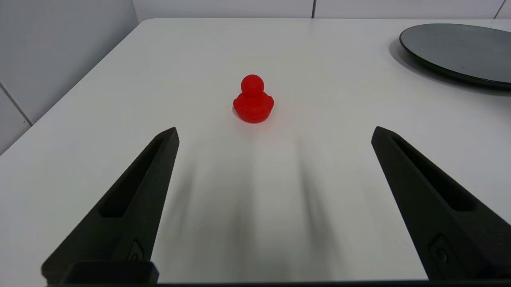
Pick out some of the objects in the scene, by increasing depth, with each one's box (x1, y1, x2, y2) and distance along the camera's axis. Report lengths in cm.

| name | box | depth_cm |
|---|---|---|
| red rubber duck | [233, 75, 274, 123] | 27.8 |
| dark gray round plate | [400, 24, 511, 88] | 41.0 |

